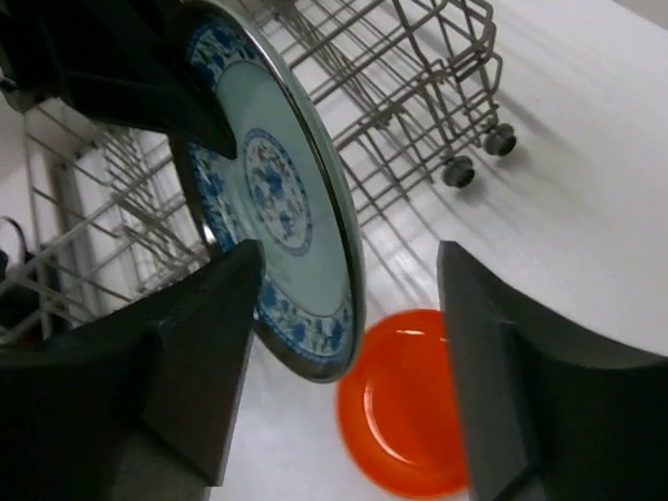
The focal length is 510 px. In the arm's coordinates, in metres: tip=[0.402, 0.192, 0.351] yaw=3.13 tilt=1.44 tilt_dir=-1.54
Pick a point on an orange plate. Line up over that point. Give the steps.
Orange plate: pixel (396, 398)
Spot straight below the gripper: (348, 251)
Gap right in the picture ≈ -0.082 m (measured in the arm's xy plane; from this camera angle, the point appears right of the landing spot)
Gap up in the picture ≈ 0.016 m (measured in the arm's xy plane; from this camera angle, the point appears below the landing spot)
Picture right, in the arm's axes = (cos(yaw), sin(yaw)) = (cos(3.13), sin(3.13)) = (-1.000, 0.012)
Picture up, in the arm's axes = (-sin(yaw), cos(yaw)) = (-0.012, -1.000)
Move = gap right × picture right + gap up × picture up = -0.082 × (-1.000, 0.012) + 0.016 × (-0.012, -1.000) = (0.082, -0.017) m
Target = tip + move = (0.402, 0.192) + (0.082, -0.017) = (0.484, 0.175) m
Length of the move = √(0.082² + (-0.017)²) = 0.084 m
Lined up before the move (within 0.02 m)? 0.084 ≥ 0.02, so no
